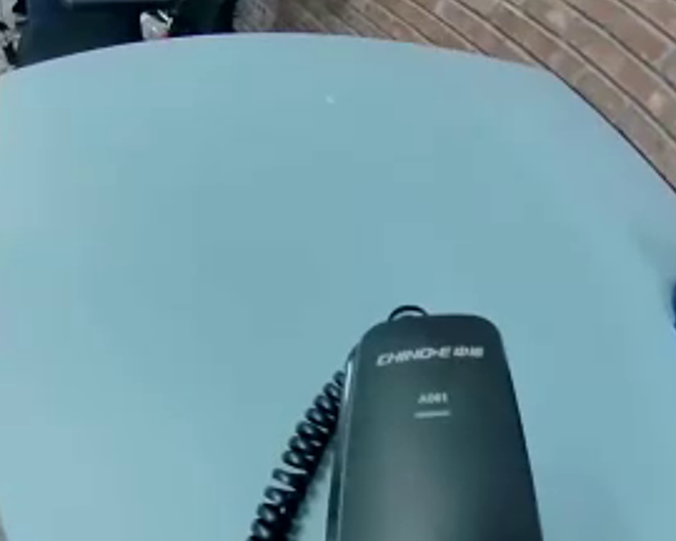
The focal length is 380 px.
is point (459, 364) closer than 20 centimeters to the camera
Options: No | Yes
Yes

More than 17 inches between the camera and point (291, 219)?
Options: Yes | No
No

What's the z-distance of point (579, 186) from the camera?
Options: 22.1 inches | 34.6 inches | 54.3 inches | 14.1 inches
14.1 inches

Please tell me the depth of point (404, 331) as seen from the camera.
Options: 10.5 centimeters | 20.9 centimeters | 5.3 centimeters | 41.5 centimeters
10.5 centimeters

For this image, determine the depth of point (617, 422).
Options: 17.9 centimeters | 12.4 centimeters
17.9 centimeters

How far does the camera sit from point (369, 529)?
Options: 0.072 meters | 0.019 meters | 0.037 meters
0.072 meters

